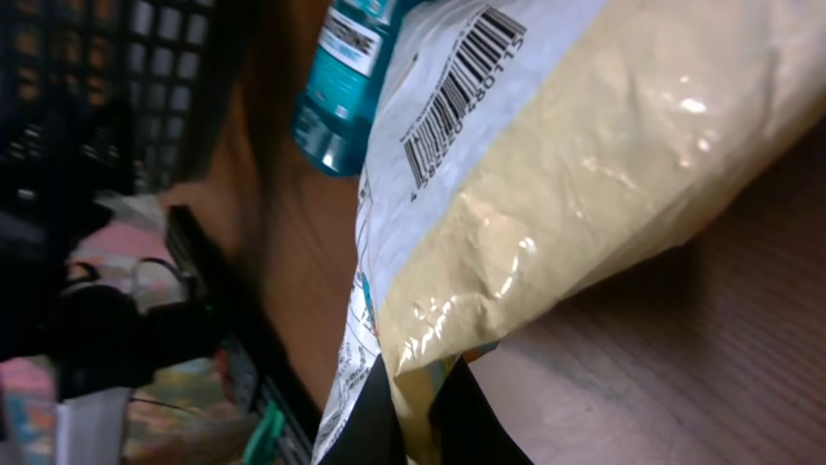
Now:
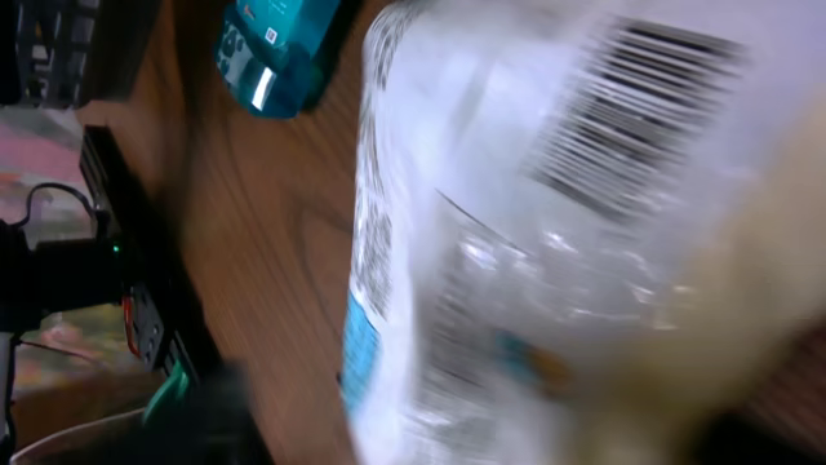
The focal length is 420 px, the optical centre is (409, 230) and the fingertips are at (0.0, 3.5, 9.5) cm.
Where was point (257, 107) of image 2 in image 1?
[334, 169]
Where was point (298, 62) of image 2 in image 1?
[363, 129]
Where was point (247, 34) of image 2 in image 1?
[320, 112]
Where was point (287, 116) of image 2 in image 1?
[354, 173]
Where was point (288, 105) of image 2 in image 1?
[354, 164]
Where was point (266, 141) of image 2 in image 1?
[336, 199]
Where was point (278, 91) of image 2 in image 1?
[347, 154]
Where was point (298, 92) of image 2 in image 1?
[360, 153]
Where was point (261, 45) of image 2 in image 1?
[333, 120]
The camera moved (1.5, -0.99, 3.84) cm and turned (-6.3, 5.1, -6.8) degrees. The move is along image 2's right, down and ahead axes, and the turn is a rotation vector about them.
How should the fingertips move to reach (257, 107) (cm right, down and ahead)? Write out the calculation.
In image 1: (334, 169)
Lens distortion: small
Without the rotation = (334, 169) rotated by (6.3, -5.1, 6.8) degrees = (303, 108)
Disparity in x = 303 - 257 = 46 px
Pixels from centre = 303 - 409 = -106 px
Depth = (focal length × move right - pixels from centre × move ahead) / disparity = (420 × 1.5 - (-106) × 3.84) / 46 = (630 - (-407.04)) / 46 = 1037.04 / 46 = 22.5 cm
Right of the camera = (x - centre x) × depth / focal length = (257 - 409) × 22.5 / 420 = -8.1 cm
Down from the camera = (y - centre y) × depth / focal length = (107 - 230) × 22.5 / 420 = -6.6 cm
From the fingertips = (right, down, depth) - fingertips = (-8.1, -6.6, 22.5) - (0.0, 3.5, 9.5) = (-8.1, -10.1, 13.0) cm
Between the fingers? no
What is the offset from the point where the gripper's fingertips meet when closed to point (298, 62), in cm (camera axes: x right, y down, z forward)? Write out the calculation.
In image 1: (363, 129)
Lens distortion: small
Without the rotation = (363, 129) rotated by (6.3, -5.1, 6.8) degrees = (338, 70)
Disparity in x = 338 - 298 = 40 px
Pixels from centre = 338 - 409 = -71 px
Depth = (focal length × move right - pixels from centre × move ahead) / disparity = (420 × 1.5 - (-71) × 3.84) / 40 = (630 - (-272.64)) / 40 = 902.64 / 40 = 22.6 cm
Right of the camera = (x - centre x) × depth / focal length = (298 - 409) × 22.6 / 420 = -6.0 cm
Down from the camera = (y - centre y) × depth / focal length = (62 - 230) × 22.6 / 420 = -9.0 cm
From the fingertips = (right, down, depth) - fingertips = (-6.0, -9.0, 22.6) - (0.0, 3.5, 9.5) = (-6.0, -12.5, 13.1) cm
Between the fingers? no
